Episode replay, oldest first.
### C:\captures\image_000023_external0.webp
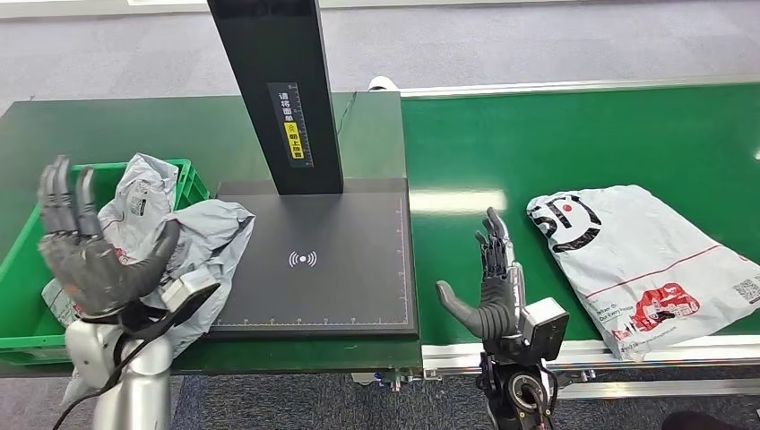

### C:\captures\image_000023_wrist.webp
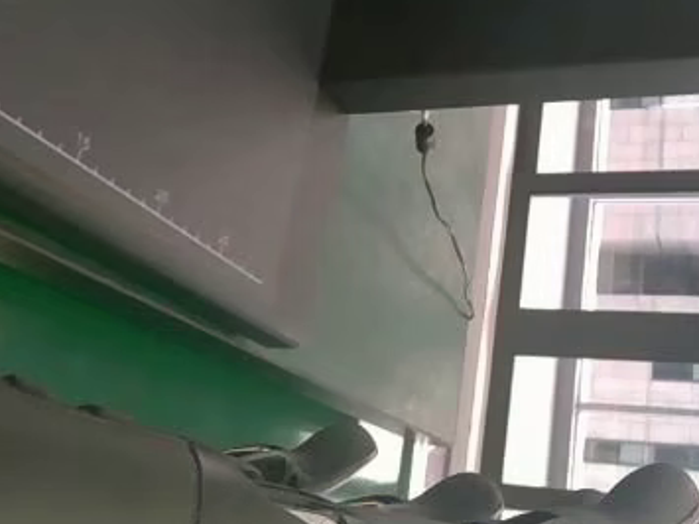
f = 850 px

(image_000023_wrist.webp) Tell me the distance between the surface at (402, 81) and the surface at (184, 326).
about 0.181m
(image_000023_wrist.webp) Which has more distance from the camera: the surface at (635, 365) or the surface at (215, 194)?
the surface at (635, 365)
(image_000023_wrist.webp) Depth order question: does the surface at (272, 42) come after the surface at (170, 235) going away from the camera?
yes
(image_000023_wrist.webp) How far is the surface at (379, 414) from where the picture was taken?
about 0.675m
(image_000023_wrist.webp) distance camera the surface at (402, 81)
about 0.485m
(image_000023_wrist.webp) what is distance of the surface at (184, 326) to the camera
about 0.459m
